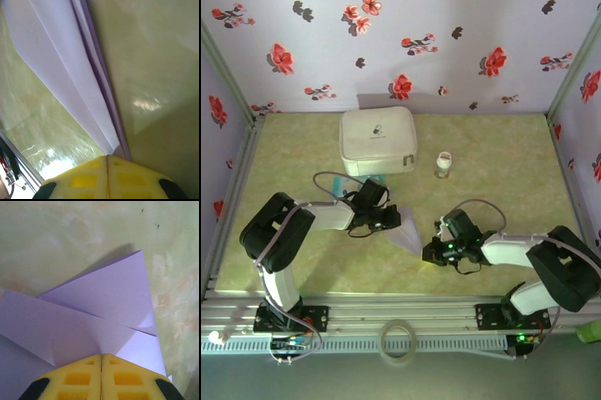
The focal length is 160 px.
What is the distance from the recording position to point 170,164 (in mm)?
64

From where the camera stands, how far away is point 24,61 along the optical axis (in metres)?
0.14

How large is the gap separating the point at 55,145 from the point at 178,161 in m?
0.11

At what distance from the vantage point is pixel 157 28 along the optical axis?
0.171ft

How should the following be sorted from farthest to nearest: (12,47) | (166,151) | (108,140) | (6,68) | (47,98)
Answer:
(6,68)
(12,47)
(47,98)
(108,140)
(166,151)

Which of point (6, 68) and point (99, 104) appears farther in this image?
point (6, 68)

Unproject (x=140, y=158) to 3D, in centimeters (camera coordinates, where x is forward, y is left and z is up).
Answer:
(7.6, -2.0, -2.8)

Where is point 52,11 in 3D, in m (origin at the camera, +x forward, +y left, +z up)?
(0.086, 0.025, 0.047)

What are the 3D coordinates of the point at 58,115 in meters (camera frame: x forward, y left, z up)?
(0.124, 0.031, -0.012)

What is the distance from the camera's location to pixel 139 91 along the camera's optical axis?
0.07 m

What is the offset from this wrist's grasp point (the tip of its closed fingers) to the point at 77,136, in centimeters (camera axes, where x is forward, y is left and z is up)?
(2.1, 2.0, 1.1)

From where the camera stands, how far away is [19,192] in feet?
1.20

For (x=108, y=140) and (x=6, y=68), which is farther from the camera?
(x=6, y=68)

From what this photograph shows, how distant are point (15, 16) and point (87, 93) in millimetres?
92

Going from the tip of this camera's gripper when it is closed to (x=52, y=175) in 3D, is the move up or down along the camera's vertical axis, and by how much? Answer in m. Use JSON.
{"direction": "down", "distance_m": 0.049}

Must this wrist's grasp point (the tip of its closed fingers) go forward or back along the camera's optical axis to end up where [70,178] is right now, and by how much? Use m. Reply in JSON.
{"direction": "back", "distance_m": 0.025}

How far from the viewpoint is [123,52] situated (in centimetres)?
6.5

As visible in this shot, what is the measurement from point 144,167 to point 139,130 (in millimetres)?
18

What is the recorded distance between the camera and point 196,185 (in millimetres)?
59

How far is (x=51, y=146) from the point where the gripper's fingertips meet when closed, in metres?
0.08

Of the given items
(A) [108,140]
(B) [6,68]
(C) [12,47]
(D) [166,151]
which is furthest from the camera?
(B) [6,68]

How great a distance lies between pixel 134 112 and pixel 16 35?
0.12 metres

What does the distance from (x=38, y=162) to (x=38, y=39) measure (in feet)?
0.52

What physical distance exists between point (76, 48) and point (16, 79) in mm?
114

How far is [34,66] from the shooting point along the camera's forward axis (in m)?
0.13

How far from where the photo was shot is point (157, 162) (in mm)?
69

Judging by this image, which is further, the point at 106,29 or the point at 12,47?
the point at 12,47
